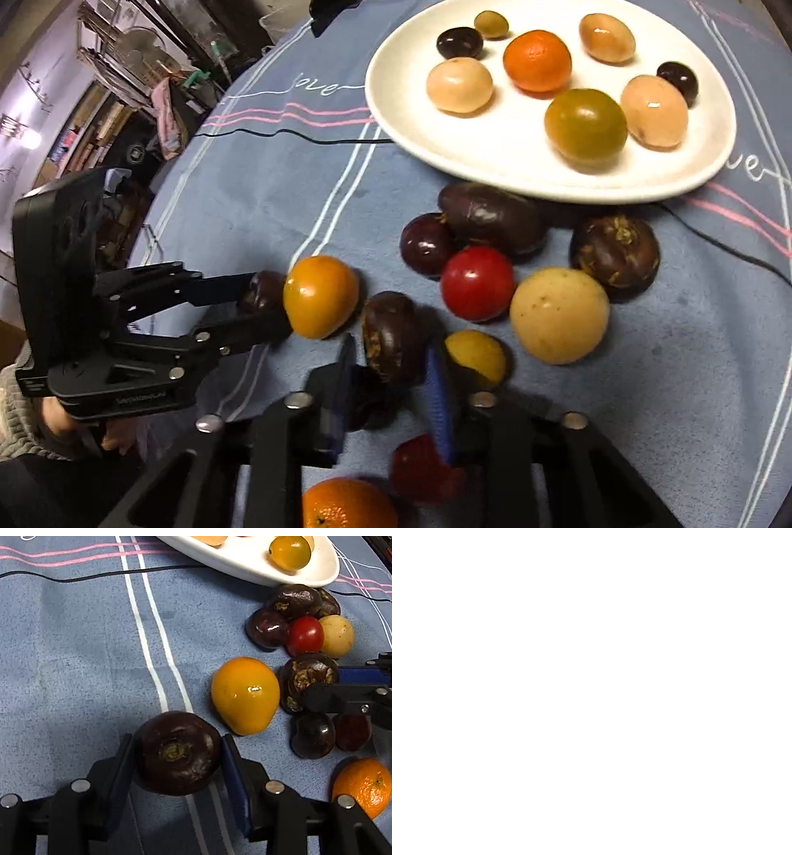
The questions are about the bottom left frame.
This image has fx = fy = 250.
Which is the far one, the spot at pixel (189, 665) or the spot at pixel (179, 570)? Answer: spot at pixel (179, 570)
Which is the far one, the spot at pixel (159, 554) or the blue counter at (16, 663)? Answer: spot at pixel (159, 554)
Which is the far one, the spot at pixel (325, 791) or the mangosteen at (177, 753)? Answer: spot at pixel (325, 791)
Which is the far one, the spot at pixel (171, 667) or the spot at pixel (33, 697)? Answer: spot at pixel (171, 667)
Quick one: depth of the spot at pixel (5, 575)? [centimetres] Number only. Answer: 12.2
